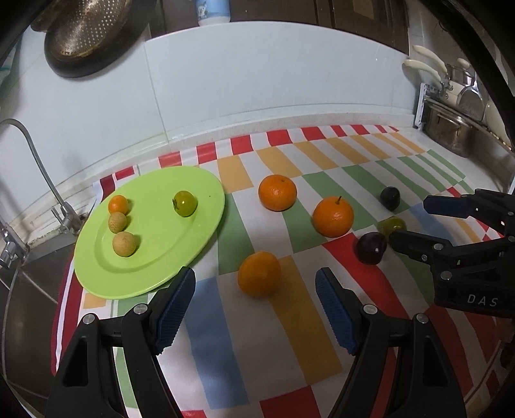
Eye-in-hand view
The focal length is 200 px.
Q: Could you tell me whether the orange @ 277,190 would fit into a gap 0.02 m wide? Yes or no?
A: No.
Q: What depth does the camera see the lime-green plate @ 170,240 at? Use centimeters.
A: Its depth is about 19.6 cm.
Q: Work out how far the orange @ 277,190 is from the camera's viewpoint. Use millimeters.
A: 199 mm.
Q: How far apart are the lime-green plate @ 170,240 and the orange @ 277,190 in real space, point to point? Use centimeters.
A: Somewhere around 12.4 cm.
